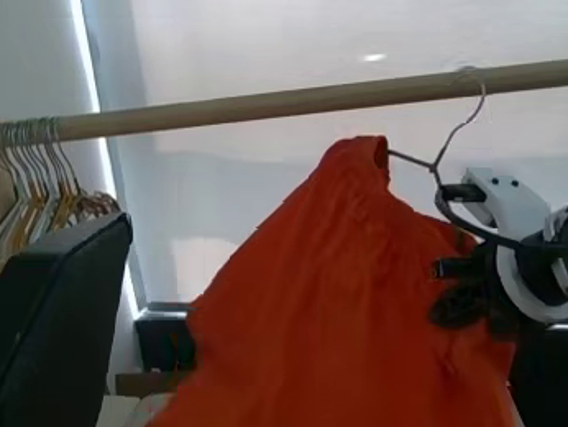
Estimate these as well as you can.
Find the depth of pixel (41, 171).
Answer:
about 75.6cm
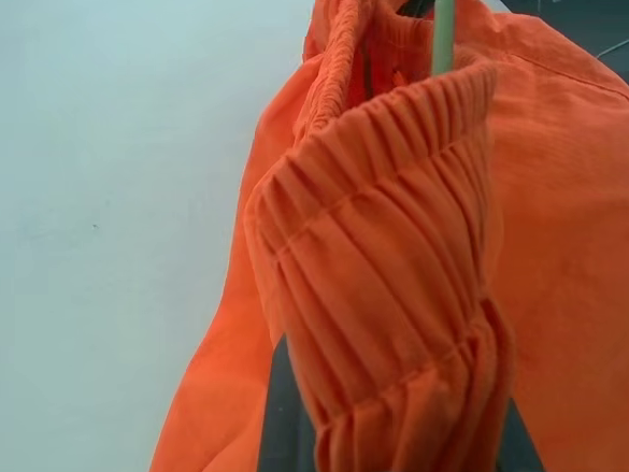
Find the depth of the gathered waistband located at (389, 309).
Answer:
about 7.4cm
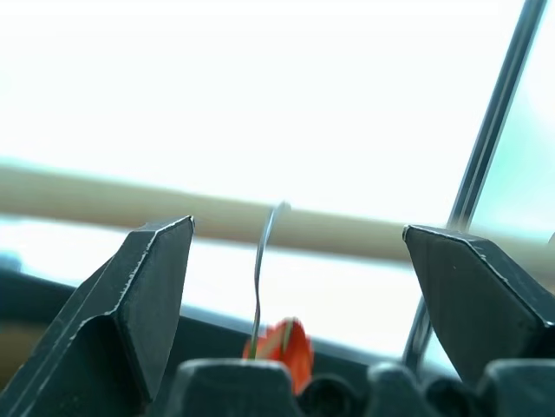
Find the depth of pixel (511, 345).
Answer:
about 6.3cm
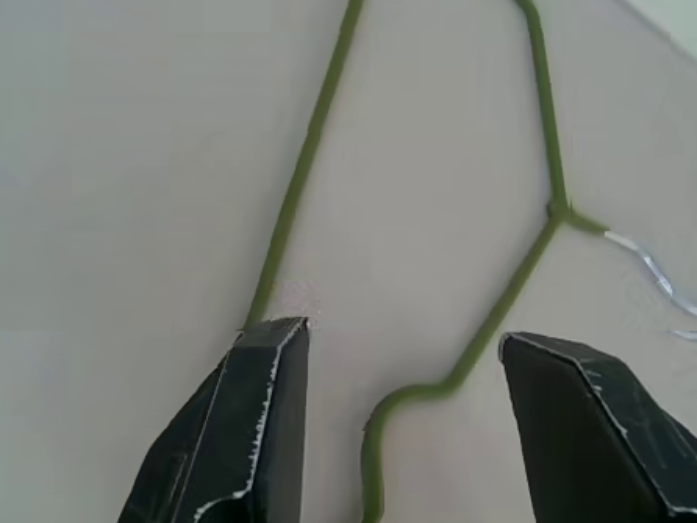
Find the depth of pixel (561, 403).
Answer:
about 7.7cm
